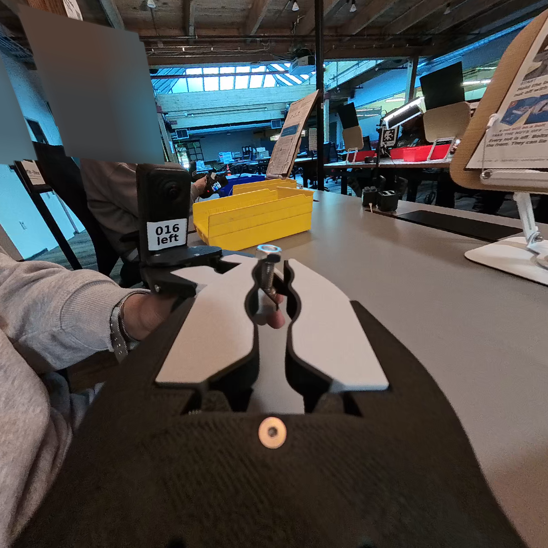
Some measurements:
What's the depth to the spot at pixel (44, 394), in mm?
213
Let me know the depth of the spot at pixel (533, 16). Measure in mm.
4740
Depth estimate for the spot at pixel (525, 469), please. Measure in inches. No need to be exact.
6
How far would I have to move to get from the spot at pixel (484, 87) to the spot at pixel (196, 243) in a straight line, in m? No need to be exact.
7.34
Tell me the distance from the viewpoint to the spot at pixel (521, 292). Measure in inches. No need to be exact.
12
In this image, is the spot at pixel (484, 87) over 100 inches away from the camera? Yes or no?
Yes.
